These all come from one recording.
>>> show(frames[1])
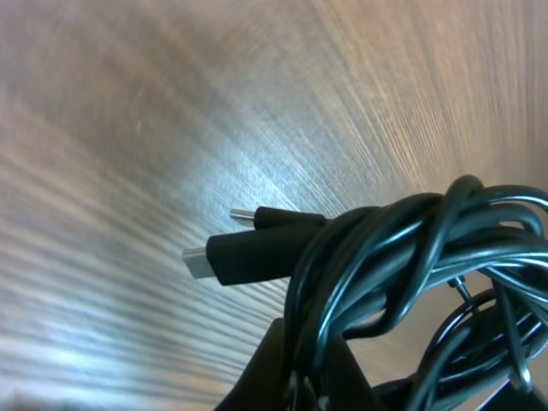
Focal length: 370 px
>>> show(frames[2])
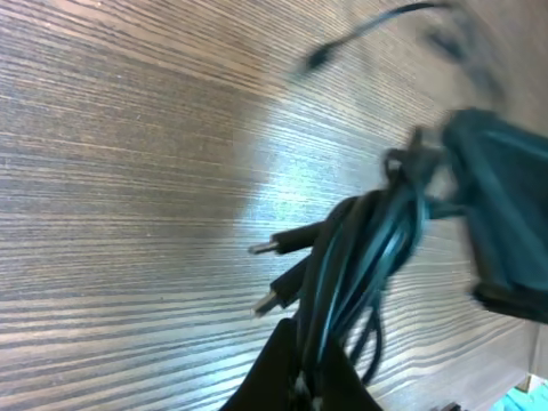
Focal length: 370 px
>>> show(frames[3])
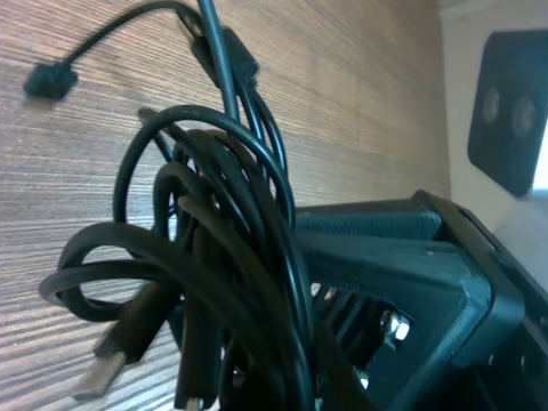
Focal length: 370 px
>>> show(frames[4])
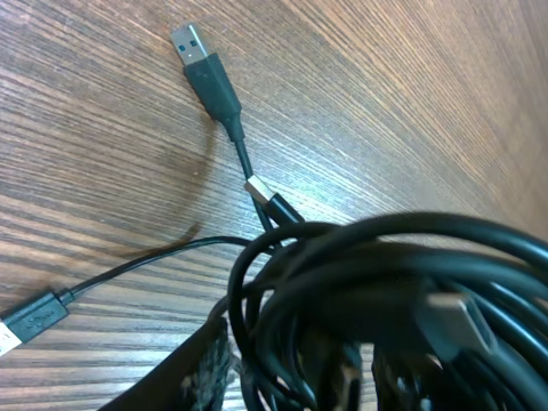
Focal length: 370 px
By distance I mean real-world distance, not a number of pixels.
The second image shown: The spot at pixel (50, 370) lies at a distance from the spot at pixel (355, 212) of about eighteen centimetres.
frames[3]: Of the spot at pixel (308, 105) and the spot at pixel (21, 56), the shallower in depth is the spot at pixel (21, 56).
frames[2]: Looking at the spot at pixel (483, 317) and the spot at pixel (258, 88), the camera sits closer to the spot at pixel (258, 88).
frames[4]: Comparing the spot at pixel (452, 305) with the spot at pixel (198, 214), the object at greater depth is the spot at pixel (198, 214).
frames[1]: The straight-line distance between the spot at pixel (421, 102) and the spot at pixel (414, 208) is twenty centimetres.
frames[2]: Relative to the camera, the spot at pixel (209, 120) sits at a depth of twenty-two centimetres.
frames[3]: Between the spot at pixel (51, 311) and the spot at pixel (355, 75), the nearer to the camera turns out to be the spot at pixel (51, 311).
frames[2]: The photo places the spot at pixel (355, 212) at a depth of ten centimetres.
